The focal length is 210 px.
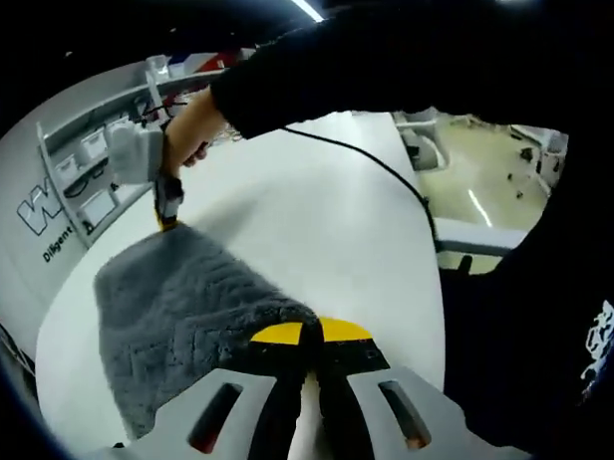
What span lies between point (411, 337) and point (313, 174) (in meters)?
0.281

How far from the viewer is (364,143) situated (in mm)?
393

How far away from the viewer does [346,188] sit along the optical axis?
0.877 feet

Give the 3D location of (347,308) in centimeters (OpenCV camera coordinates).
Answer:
(2.8, 5.4, 13.8)

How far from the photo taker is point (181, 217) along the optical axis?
0.375 meters

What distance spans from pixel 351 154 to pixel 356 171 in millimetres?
79

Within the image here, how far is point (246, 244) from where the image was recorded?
235 millimetres

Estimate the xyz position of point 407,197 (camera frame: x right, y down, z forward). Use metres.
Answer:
(0.111, -0.036, 0.215)

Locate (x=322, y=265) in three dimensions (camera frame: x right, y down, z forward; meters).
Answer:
(0.013, 0.030, 0.178)

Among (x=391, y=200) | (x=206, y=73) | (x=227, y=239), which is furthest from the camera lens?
(x=206, y=73)

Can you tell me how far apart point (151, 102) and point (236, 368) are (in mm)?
3556

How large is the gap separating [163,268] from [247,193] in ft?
0.651

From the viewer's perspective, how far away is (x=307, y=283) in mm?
167

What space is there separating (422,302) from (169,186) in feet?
0.890

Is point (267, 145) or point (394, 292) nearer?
point (394, 292)

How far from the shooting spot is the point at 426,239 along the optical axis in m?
0.162

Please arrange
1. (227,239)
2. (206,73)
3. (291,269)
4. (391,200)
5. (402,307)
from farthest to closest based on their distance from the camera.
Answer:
1. (206,73)
2. (227,239)
3. (391,200)
4. (291,269)
5. (402,307)

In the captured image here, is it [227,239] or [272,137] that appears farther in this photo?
[272,137]

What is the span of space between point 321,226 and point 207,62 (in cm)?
492.7

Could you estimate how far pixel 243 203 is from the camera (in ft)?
1.067

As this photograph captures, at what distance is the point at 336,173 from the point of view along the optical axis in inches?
12.26

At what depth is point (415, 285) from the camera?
133 mm

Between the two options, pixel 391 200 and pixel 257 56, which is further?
pixel 391 200
